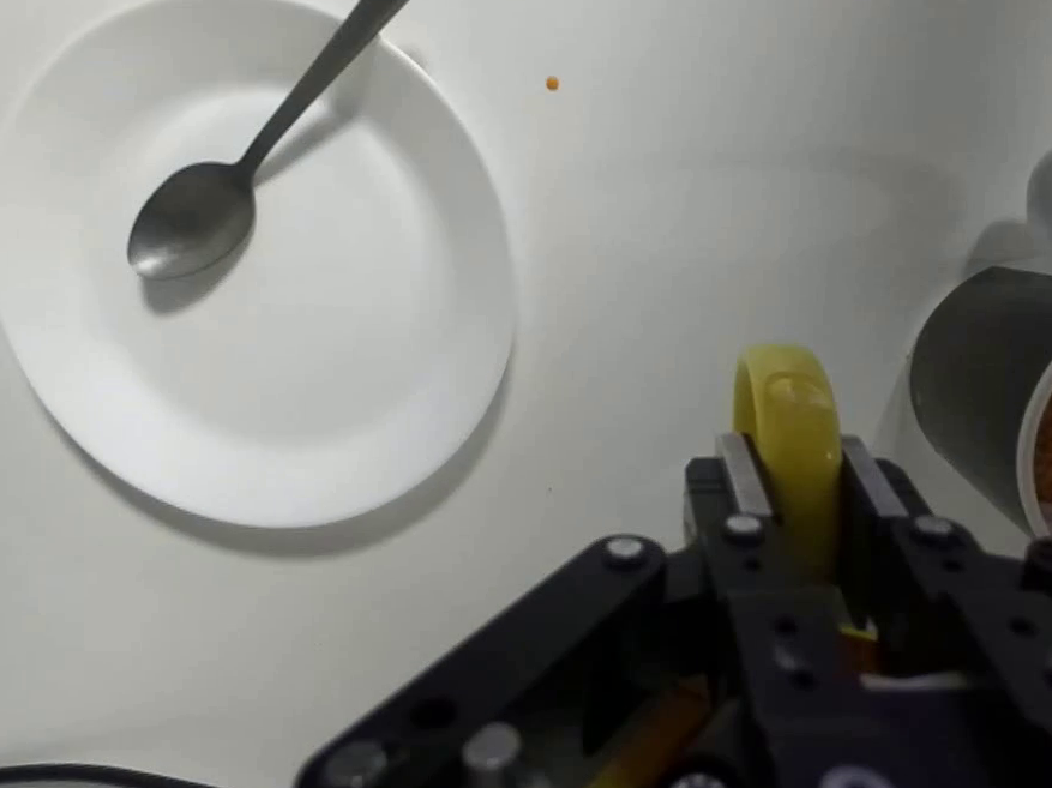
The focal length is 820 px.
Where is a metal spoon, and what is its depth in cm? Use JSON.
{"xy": [194, 216], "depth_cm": 28.2}
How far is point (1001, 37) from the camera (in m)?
0.28
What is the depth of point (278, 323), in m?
0.30
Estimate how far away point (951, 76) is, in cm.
28.2
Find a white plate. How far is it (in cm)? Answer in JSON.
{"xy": [270, 384], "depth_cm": 30.9}
